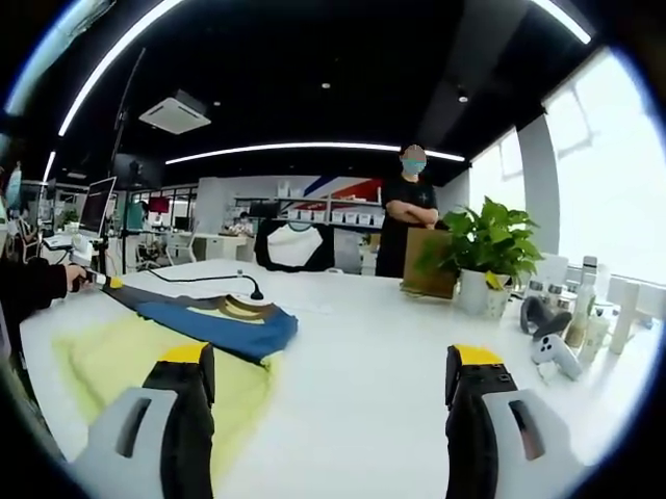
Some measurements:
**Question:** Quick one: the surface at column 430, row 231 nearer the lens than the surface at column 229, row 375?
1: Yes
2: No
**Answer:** 2: No

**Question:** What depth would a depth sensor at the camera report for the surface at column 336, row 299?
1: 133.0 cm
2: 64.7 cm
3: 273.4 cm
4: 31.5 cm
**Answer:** 2: 64.7 cm

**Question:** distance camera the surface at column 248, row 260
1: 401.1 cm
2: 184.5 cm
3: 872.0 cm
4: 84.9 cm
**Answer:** 1: 401.1 cm

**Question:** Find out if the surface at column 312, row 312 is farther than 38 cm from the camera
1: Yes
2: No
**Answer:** 1: Yes

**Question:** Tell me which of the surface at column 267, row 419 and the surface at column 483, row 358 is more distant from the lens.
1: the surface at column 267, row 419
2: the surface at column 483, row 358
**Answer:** 1: the surface at column 267, row 419

